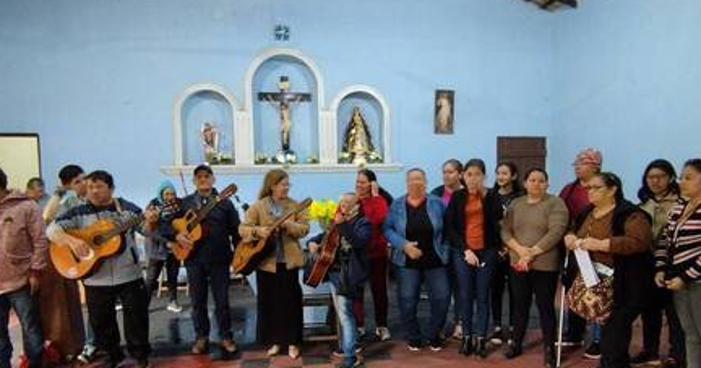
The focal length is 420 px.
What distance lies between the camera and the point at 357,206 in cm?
304

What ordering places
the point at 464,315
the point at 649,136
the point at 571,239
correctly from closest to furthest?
1. the point at 571,239
2. the point at 464,315
3. the point at 649,136

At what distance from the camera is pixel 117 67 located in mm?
6071

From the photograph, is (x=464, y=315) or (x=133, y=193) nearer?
(x=464, y=315)

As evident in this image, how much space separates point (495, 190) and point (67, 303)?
136 inches

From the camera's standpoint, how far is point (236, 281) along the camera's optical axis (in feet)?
18.2

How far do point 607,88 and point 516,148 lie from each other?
5.44ft

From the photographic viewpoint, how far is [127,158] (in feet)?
20.4

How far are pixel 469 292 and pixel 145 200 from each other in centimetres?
504

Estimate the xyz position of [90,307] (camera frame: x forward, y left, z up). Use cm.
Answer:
(307, 183, -86)

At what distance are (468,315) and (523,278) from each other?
1.72 ft

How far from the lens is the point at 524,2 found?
22.3 ft

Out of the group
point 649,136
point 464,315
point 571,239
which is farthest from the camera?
point 649,136

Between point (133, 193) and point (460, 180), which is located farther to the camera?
point (133, 193)

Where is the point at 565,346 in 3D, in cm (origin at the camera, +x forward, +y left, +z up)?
(337, -171, -128)

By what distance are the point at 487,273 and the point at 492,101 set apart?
451cm

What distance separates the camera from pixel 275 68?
21.5 feet

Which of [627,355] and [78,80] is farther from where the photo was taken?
[78,80]

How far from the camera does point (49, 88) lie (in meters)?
5.97

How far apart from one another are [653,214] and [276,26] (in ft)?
17.6

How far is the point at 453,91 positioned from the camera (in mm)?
6806

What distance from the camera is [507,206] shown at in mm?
3270

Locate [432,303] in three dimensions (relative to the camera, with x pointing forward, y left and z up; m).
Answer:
(3.34, -0.64, -0.93)
